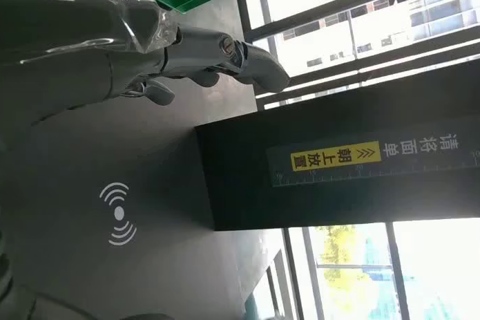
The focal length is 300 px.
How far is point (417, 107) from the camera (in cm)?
29.6
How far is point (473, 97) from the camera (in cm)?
27.6
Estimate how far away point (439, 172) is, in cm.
29.2
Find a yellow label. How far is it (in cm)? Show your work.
Location: (361, 153)
Opposite edges: (291, 162), (379, 151)
Apparent span = √((379 − 291)² + (162 − 151)²) = 89 px
Physical span ≈ 9.4 cm
Distance = focal length × physical span ÷ apparent span = 300 × 9.4 ÷ 89 = 31.7 cm
